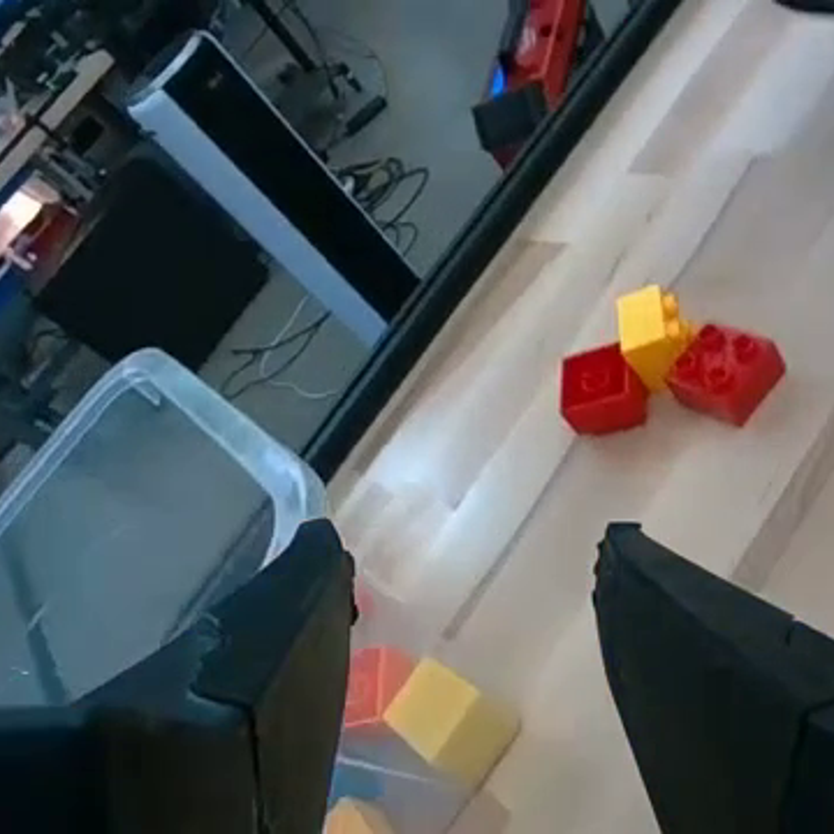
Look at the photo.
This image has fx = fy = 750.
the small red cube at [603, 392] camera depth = 32.4 cm
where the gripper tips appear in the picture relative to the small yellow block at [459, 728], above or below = above
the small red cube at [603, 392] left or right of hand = right
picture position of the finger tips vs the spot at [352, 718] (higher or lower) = higher
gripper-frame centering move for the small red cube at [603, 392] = right: 7.4 cm; down: 4.2 cm
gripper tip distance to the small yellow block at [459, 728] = 18.5 cm
